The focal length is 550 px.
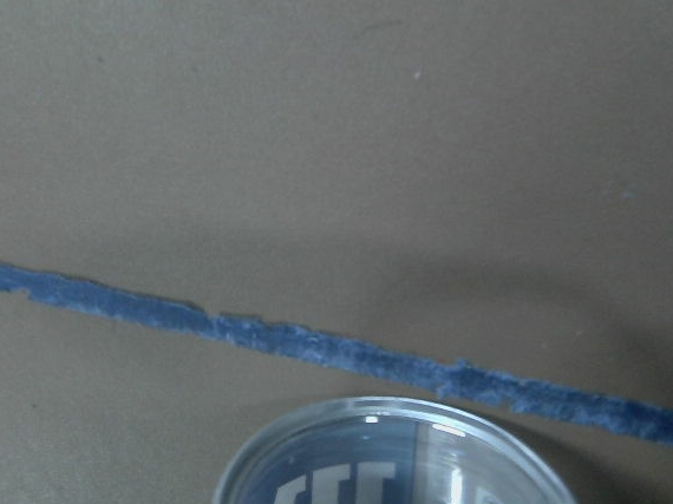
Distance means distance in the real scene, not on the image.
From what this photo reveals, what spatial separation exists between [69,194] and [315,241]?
0.230ft

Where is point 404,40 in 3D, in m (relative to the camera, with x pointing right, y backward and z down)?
(0.016, -0.128, -0.049)

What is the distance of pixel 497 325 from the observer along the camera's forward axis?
5.49 inches

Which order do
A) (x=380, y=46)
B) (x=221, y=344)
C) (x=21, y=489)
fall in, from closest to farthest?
(x=380, y=46), (x=221, y=344), (x=21, y=489)

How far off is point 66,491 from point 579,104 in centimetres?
18.9

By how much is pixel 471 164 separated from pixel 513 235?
0.79 inches

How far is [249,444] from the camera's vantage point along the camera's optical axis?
15.1cm

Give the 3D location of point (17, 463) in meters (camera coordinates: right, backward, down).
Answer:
(-0.104, -0.179, 0.069)

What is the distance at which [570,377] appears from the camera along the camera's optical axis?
0.457 ft

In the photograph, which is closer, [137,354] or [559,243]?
[559,243]

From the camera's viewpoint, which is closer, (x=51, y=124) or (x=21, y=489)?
(x=51, y=124)

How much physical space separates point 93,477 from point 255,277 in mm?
89

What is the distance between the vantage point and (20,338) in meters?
0.167

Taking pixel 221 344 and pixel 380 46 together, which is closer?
pixel 380 46

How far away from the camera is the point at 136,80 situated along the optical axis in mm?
142

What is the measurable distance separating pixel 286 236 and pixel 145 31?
0.062m

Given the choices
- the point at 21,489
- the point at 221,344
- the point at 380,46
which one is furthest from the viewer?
the point at 21,489

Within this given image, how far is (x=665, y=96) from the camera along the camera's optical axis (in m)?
0.121

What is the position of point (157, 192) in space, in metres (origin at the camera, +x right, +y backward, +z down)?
(-0.048, -0.148, -0.016)

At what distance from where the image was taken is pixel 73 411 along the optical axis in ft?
0.557

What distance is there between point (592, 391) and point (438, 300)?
0.150 ft

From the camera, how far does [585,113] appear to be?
0.409 feet

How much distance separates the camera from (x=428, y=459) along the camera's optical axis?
0.148 m
